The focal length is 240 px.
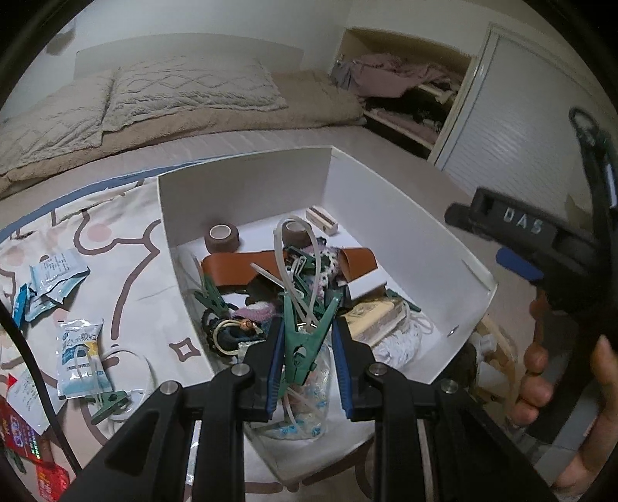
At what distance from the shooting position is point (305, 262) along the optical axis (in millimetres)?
298

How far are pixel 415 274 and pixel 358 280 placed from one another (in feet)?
0.294

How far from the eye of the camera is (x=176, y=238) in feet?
0.966

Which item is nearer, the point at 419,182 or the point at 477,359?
the point at 477,359

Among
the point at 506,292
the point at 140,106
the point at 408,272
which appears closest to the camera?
the point at 408,272

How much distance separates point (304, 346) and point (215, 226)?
0.810 feet

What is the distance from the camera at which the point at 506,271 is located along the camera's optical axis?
0.507 m

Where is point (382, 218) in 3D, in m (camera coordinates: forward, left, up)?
(0.311, -0.104, 0.064)

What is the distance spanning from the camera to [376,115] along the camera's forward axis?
104.6cm

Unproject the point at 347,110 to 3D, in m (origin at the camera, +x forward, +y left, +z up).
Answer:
(0.964, -0.193, 0.752)

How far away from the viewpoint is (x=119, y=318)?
20.3cm

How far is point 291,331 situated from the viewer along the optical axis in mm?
118

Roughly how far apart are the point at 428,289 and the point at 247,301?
0.224 m

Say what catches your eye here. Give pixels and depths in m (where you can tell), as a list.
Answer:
- larger white-and-blue packet [78, 356]
- cream booklet [372, 315]: 0.214 m
- open white cardboard box [247, 181]: 0.302 m
- brown leather strap [240, 266]: 0.276 m
- dark green clip [110, 402]
- green clothespin [303, 343]: 0.116 m

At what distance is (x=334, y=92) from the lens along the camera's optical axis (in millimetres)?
966

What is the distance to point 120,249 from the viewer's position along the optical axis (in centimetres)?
26.6

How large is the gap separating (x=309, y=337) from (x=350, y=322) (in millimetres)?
106

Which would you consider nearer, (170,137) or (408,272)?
(408,272)
